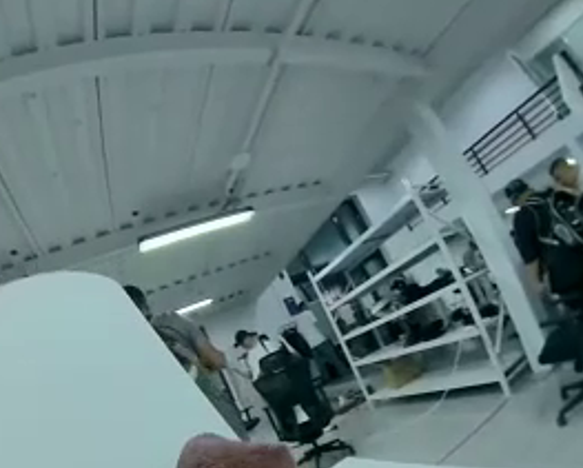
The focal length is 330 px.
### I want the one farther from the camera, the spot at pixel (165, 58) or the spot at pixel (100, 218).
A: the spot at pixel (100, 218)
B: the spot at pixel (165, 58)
A

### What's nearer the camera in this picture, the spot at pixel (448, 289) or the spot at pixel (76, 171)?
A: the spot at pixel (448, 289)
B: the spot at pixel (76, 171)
B

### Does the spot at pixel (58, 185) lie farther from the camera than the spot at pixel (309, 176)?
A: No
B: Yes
A

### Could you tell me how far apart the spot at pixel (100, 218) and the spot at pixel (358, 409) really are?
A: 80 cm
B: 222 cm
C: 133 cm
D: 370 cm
D

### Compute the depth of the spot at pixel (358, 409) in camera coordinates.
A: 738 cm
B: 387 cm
B

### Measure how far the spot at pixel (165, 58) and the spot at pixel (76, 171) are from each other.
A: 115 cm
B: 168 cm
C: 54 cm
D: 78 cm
A

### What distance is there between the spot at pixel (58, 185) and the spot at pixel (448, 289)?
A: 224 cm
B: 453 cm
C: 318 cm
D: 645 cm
C

